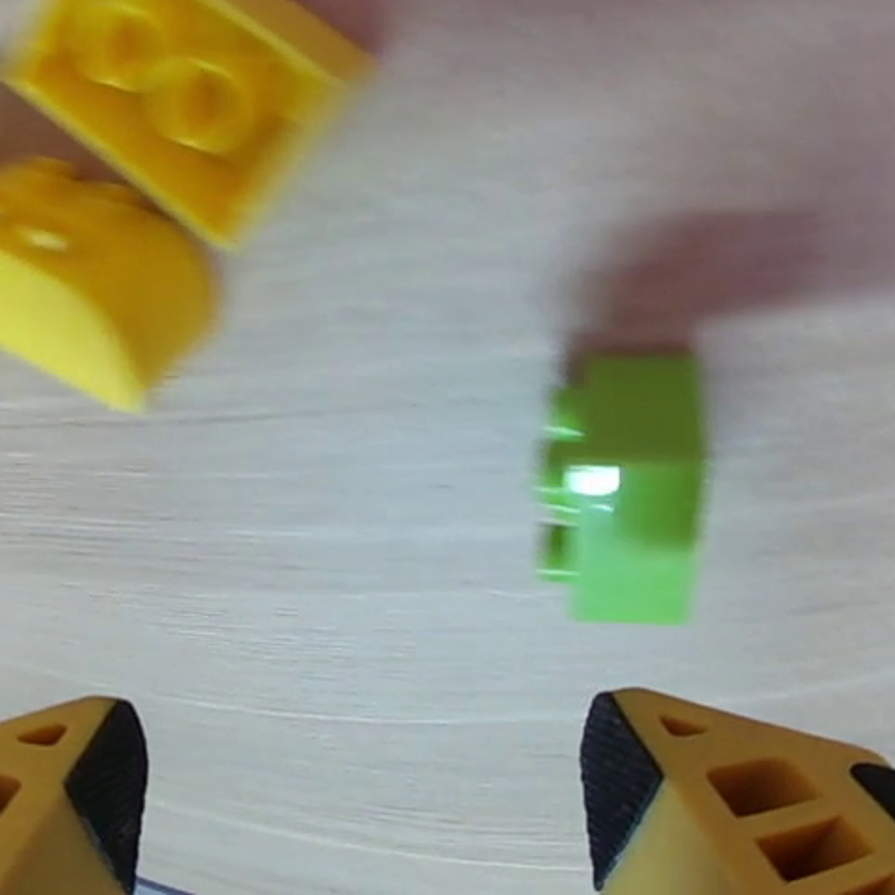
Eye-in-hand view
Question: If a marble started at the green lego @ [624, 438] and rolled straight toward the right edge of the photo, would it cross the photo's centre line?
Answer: No.

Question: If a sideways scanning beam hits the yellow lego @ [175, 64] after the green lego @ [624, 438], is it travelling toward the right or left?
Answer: Left.

